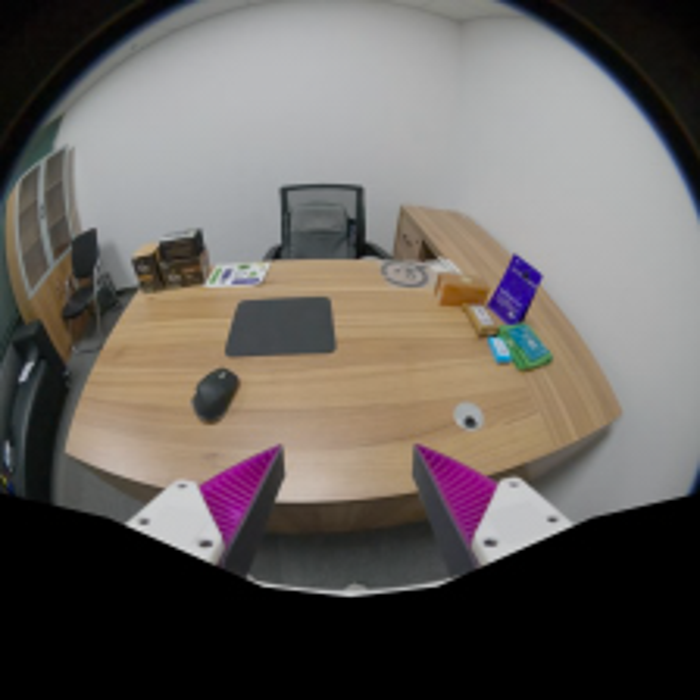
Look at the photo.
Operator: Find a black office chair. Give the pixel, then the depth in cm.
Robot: 320,223, 117.5 cm
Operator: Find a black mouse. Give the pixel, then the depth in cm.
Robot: 217,395, 45.9 cm
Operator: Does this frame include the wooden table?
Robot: Yes
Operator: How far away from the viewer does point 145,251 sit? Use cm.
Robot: Roughly 63.5 cm from the viewpoint.
